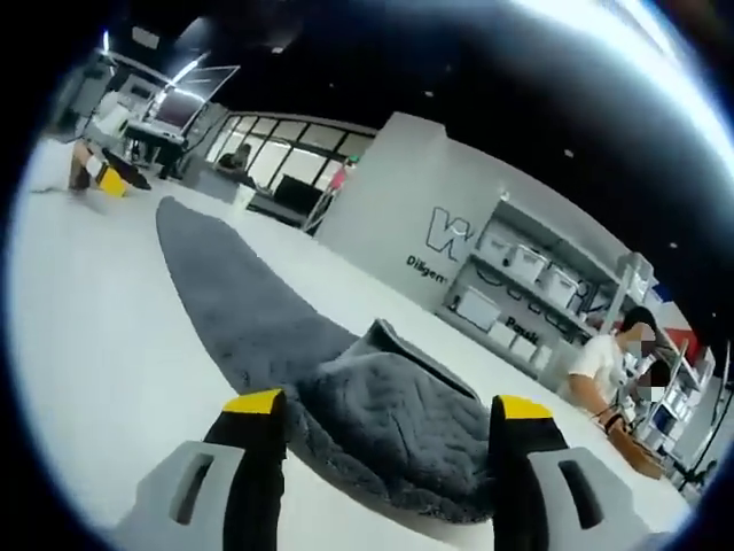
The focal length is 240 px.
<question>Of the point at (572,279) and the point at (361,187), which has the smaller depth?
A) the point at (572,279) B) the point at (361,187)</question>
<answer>A</answer>
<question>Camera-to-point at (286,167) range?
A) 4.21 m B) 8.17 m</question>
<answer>A</answer>
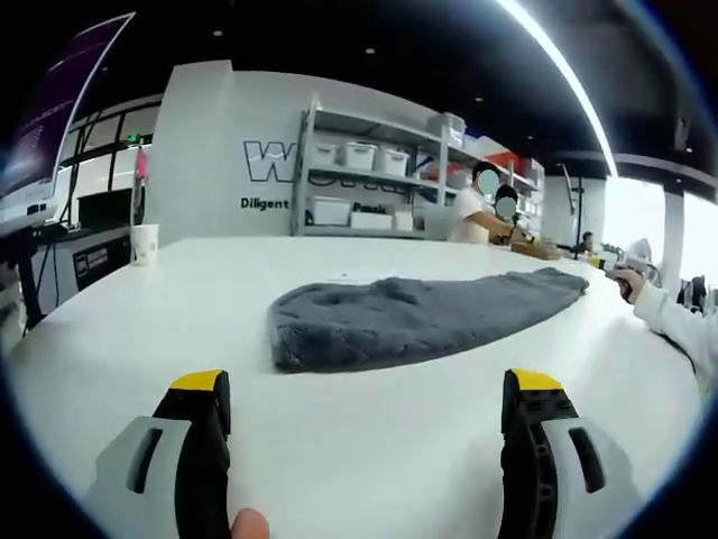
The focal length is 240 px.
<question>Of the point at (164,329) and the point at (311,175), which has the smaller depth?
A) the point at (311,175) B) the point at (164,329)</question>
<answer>B</answer>
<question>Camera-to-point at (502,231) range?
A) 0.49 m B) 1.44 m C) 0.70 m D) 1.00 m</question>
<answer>B</answer>
